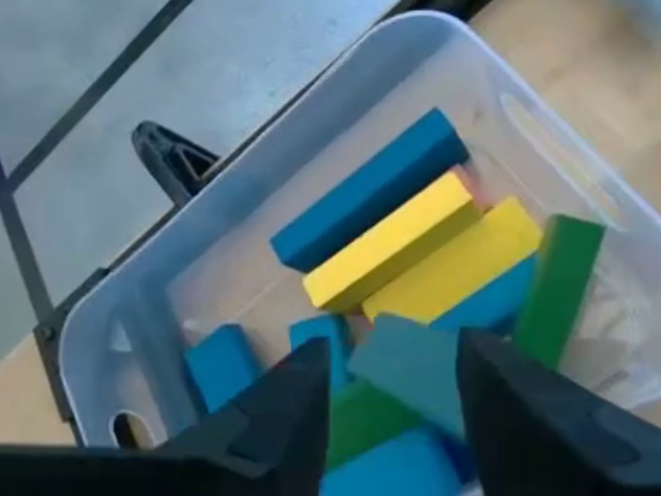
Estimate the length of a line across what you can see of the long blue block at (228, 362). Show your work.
Real size ≈ 3.2 cm
Edge pixels: (193, 380), (252, 351)
Size in the image = √((252 - 193)² + (380 - 351)²) = 66 px
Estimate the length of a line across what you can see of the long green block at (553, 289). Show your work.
Real size ≈ 1.6 cm
Edge pixels: (533, 283), (582, 298)
Size in the image = √((582 - 533)² + (298 - 283)²) = 51 px
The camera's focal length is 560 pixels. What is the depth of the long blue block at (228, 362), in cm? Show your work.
Depth = focal length × real size / size in the image = 560 × 3.2 / 66 = 27.2 cm
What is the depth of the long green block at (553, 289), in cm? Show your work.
Depth = focal length × real size / size in the image = 560 × 1.6 / 51 = 17.6 cm
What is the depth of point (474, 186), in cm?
24.4
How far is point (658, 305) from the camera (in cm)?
20.6
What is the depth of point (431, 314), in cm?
22.1
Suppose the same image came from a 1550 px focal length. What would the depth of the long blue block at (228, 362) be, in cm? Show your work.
Depth = focal length × real size / size in the image = 1550 × 3.2 / 66 = 75.2 cm
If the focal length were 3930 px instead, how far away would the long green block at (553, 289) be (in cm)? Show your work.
Depth = focal length × real size / size in the image = 3930 × 1.6 / 51 = 123.3 cm
